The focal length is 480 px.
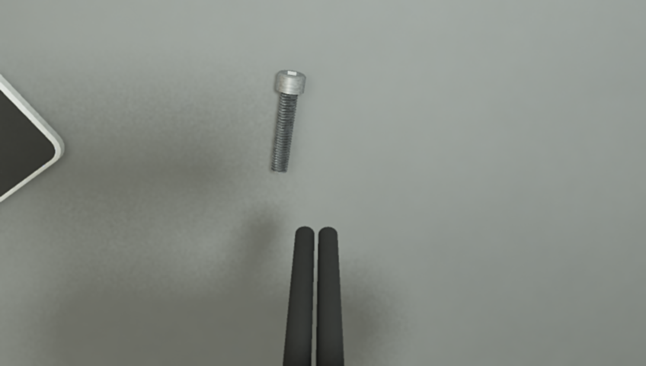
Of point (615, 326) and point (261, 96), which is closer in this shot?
point (261, 96)

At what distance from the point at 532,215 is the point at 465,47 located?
118 mm

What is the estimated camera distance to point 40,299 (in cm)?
32.4

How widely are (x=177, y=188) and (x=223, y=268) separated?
6.3 cm

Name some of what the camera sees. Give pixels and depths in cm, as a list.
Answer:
- bolt [286,117]: 26.2 cm

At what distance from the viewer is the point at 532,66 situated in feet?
0.876

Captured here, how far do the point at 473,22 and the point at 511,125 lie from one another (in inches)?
2.54

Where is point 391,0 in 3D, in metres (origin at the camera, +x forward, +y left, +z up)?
(0.251, -0.036, 0.095)

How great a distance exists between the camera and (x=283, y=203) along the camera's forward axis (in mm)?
299

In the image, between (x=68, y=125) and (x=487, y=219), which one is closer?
(x=68, y=125)

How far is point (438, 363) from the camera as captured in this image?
1.173 feet

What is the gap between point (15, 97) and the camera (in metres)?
0.260

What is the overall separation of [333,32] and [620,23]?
154 mm

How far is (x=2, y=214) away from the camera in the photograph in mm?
297

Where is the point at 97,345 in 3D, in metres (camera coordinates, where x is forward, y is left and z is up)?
(0.342, 0.160, -0.115)

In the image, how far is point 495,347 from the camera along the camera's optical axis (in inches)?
13.88

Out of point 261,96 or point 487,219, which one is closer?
point 261,96

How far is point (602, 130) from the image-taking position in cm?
28.4
